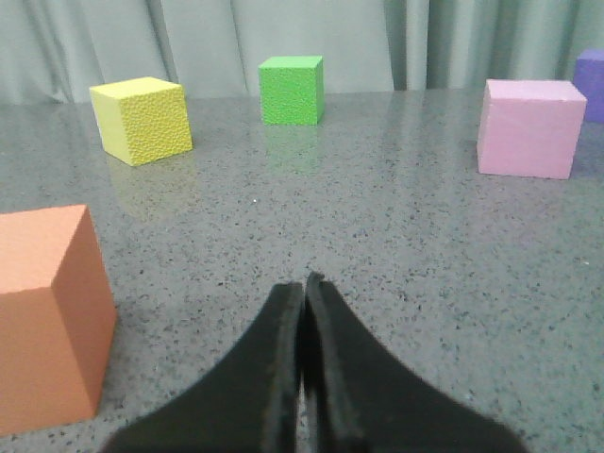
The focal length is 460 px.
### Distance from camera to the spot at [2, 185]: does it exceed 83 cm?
no

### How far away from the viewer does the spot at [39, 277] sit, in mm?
153 mm

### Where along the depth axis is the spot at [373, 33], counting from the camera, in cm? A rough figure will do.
59 cm

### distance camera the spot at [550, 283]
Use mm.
238 mm

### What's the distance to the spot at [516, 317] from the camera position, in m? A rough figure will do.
0.22 m

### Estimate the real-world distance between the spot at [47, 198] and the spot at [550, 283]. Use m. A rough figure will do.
0.34 m

